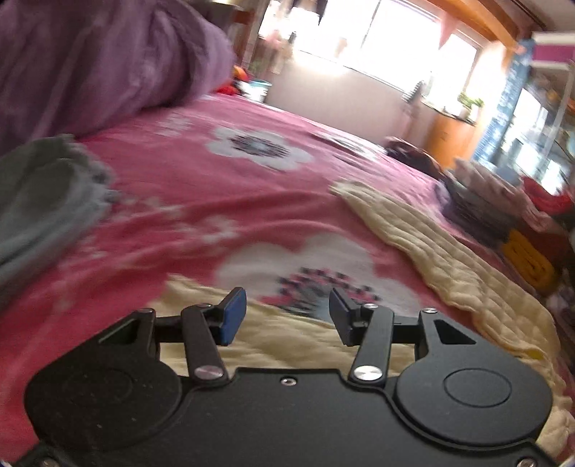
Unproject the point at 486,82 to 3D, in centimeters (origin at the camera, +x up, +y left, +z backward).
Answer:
(182.8, -240.2, -217.8)

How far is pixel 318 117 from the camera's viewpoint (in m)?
3.196

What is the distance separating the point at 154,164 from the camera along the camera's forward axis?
34.9cm

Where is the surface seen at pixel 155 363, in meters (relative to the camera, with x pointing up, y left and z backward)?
(-0.035, 0.035, -0.060)

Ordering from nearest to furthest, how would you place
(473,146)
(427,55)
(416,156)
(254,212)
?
(254,212) → (416,156) → (473,146) → (427,55)

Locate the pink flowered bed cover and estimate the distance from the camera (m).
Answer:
(200, 201), 0.305 m

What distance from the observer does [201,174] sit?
0.363 meters

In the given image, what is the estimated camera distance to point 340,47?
8.899 feet

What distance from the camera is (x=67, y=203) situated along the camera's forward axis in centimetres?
17.7

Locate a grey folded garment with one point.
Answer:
(38, 209)

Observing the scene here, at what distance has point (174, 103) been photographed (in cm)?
57.7

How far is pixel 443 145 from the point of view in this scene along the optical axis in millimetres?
2689

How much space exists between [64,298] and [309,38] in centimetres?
348.0

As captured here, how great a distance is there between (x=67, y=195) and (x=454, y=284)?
460 mm

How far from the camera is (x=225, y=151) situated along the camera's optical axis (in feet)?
1.526

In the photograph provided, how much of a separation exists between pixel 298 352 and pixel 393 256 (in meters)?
0.215

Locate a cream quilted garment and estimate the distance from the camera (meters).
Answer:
[449, 262], 0.356 meters

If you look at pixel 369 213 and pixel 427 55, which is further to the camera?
pixel 427 55

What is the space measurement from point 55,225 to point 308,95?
11.153 feet

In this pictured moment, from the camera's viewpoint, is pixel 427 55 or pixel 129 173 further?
pixel 427 55
